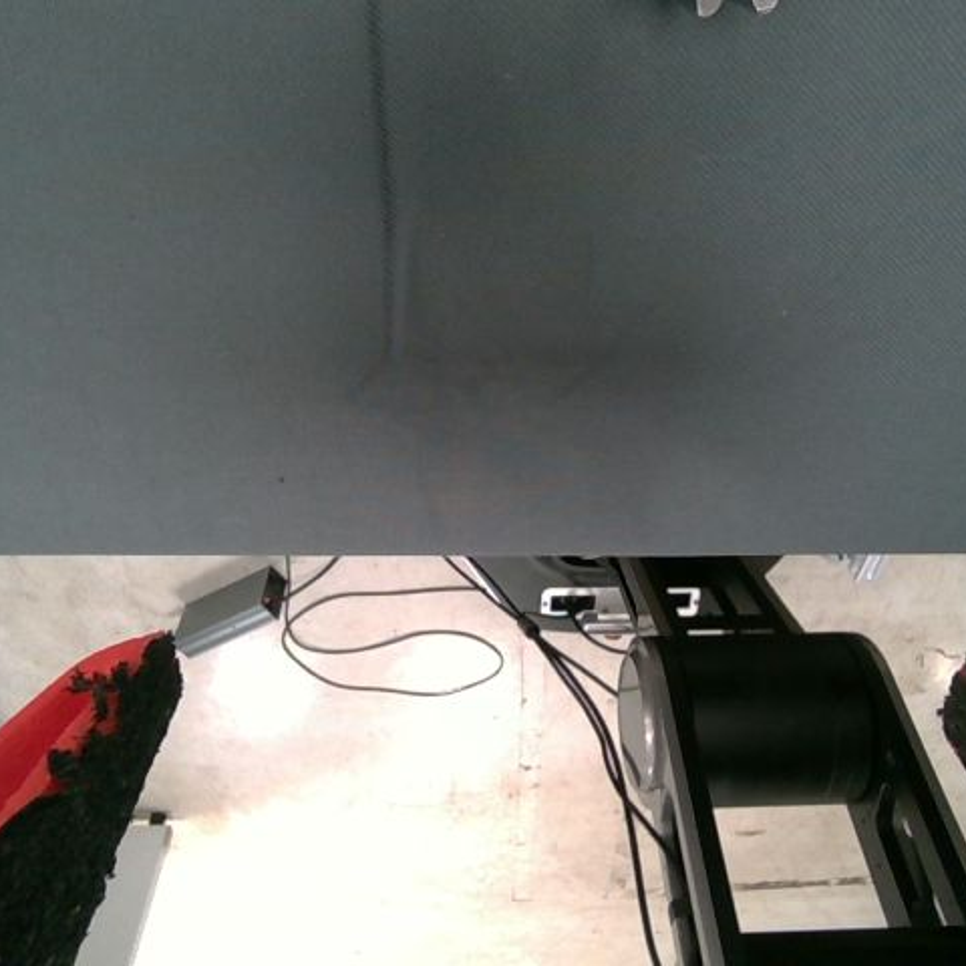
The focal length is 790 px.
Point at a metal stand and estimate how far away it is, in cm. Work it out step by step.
Location: (747, 709)
Edges: (648, 806), (916, 734)
Size in pixels = sqrt((916 - 648)^2 + (806 - 734)^2) = 278 px
Real size: about 18.2 cm
Distance = focal length * real size / size in pixels = 790 * 18.2 / 278 = 51.7 cm
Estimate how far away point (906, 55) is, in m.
0.165
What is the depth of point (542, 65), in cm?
16.4
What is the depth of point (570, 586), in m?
1.056
